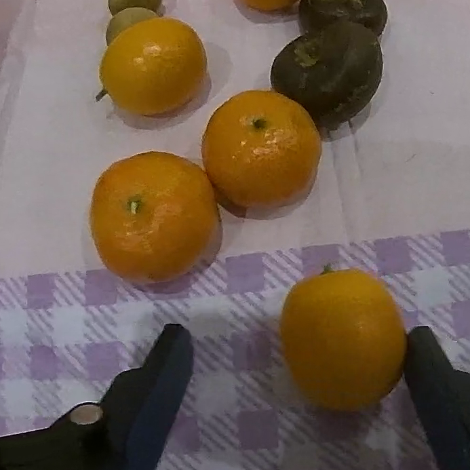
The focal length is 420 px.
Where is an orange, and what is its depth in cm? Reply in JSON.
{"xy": [152, 203], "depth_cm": 11.1}
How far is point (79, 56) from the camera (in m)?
0.163
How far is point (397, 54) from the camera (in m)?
0.170
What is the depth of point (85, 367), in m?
0.124
